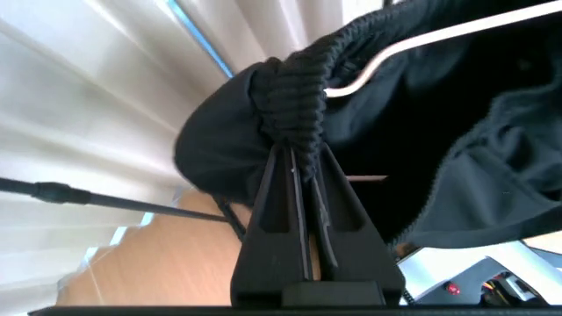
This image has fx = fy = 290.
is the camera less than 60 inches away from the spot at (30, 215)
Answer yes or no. yes
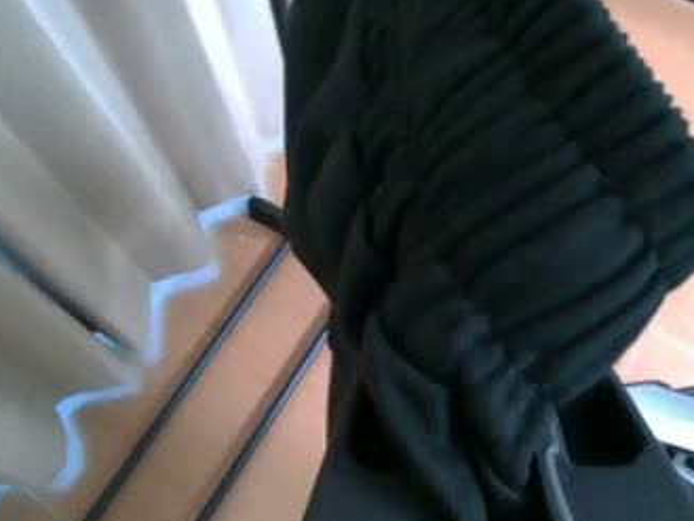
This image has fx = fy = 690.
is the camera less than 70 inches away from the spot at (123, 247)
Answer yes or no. yes
